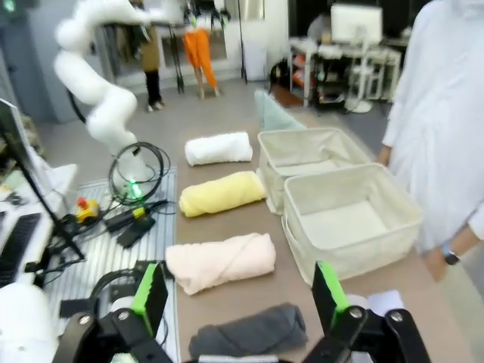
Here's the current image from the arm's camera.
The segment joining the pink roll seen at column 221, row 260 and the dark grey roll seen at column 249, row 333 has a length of 6.6 inches.
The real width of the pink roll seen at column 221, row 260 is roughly 3.6 inches.
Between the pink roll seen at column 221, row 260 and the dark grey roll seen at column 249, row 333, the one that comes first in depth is the dark grey roll.
